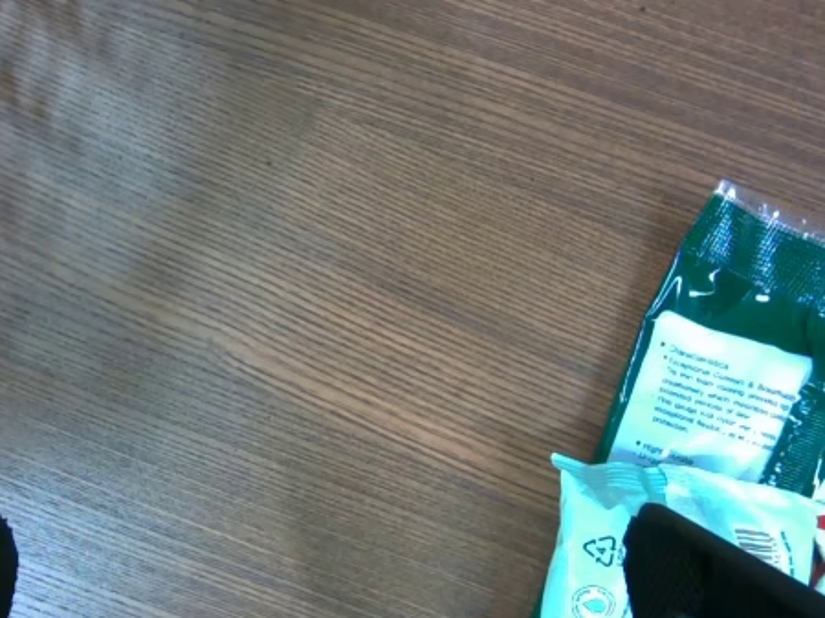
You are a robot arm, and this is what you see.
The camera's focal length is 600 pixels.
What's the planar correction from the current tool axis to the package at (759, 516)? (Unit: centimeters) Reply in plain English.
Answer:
The in-plane displacement from the gripper axis to the package at (759, 516) amounts to 13.7 centimeters right and 6.1 centimeters down.
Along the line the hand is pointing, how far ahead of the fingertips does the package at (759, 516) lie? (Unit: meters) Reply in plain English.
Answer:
The axial distance from the jaws to the package at (759, 516) is 0.070 meters.
